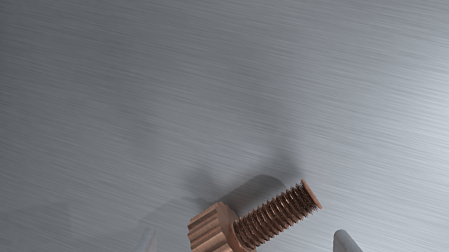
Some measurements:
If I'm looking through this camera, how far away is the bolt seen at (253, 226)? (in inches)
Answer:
7.2 in.
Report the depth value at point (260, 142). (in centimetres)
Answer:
21.3 cm.
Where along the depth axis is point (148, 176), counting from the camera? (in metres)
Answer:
0.226 m.
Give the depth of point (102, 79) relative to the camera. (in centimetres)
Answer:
23.1 cm.
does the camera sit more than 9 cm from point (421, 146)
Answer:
Yep.
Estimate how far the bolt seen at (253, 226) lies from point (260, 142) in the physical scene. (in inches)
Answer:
2.1 in.
